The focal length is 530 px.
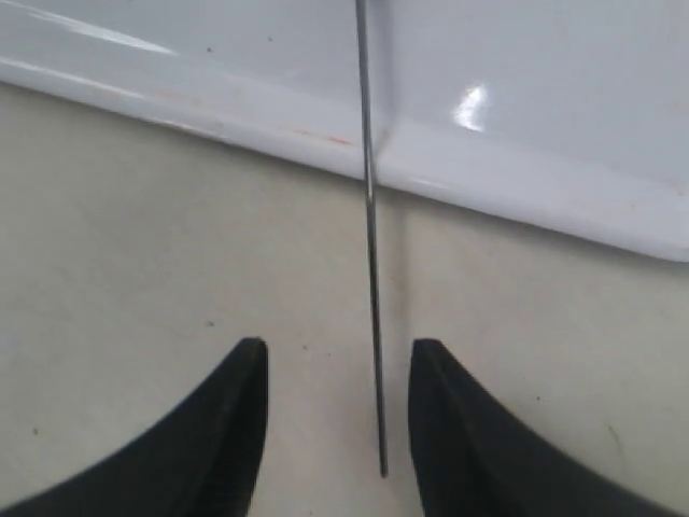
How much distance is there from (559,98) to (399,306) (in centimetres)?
7.4

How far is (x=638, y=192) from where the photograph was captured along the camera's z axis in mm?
149

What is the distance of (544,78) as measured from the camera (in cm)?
14.7

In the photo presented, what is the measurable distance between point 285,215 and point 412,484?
0.314 ft

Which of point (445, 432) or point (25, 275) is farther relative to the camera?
point (25, 275)

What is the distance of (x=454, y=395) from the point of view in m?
0.092

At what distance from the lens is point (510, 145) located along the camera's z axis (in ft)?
0.487

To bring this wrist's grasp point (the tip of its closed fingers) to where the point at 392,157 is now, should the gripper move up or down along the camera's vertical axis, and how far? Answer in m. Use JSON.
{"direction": "up", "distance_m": 0.054}

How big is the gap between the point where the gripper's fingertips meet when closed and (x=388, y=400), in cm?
5.3

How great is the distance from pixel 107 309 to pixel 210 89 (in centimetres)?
7.5

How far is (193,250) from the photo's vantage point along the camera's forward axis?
160 mm

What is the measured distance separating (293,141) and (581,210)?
82mm

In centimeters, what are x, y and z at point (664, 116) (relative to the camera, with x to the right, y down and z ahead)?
(8.9, -3.3, 14.8)

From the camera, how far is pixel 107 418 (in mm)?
172

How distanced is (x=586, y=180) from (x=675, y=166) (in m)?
0.025

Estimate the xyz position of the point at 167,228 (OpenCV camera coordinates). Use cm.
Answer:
(-5.3, -0.2, 15.9)

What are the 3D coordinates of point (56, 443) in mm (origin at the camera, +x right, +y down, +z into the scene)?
(-93, 67, 174)

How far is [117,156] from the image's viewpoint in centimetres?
15.6

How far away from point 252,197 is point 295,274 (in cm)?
2.6

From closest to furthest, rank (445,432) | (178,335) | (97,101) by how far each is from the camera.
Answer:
(445,432) → (97,101) → (178,335)

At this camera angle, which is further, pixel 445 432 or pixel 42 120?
pixel 42 120

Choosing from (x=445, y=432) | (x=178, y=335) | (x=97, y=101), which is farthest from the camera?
(x=178, y=335)

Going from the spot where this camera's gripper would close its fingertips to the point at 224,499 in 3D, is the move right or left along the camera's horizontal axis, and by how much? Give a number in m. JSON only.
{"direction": "left", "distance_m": 0.017}

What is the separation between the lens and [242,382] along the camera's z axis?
0.306 ft

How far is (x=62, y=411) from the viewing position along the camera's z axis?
0.172 meters

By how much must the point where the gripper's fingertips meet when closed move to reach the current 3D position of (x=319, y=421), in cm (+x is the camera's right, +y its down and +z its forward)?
(-0.7, 2.7, 4.9)

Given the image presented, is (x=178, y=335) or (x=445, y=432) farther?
(x=178, y=335)
